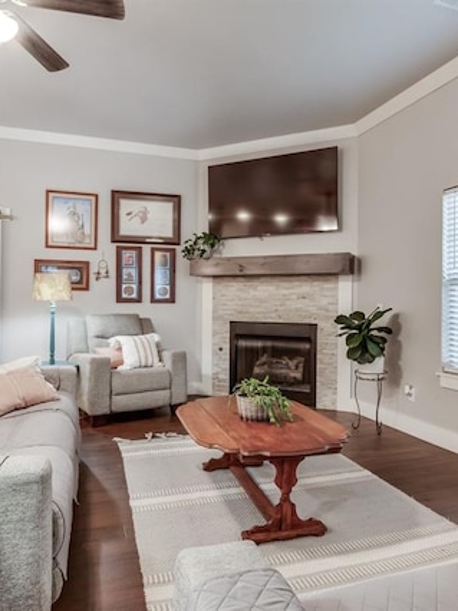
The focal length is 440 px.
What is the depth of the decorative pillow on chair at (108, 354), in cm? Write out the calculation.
Edge pixels: (97, 347), (120, 366)
Physical size ~ 29.0 cm
Size in the image = sqrt((120 - 97)**2 + (366 - 347)**2) = 30 px
Distance = focal length * physical size / size in the image = 440 * 29.0 / 30 = 425.3 cm
